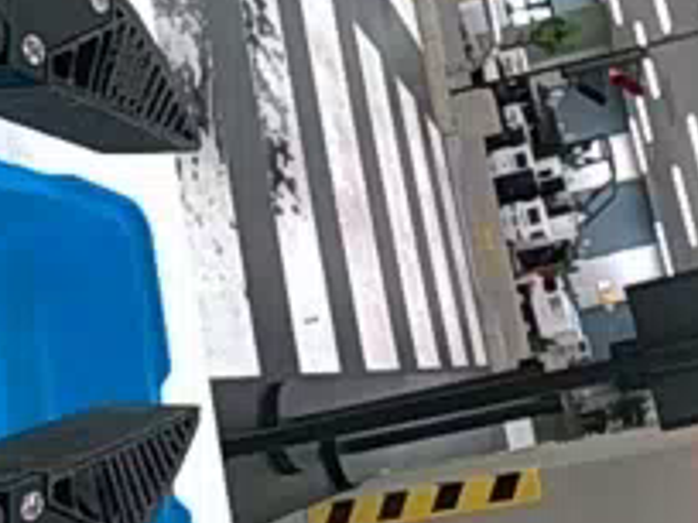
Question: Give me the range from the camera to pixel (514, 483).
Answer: The depth is 229 cm.

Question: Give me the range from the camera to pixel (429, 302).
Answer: The depth is 492 cm.

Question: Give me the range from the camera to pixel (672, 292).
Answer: The depth is 160 cm.

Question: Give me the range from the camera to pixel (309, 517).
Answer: The depth is 252 cm.

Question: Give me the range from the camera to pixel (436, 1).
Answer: The depth is 746 cm.

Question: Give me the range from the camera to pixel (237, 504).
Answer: The depth is 217 cm.

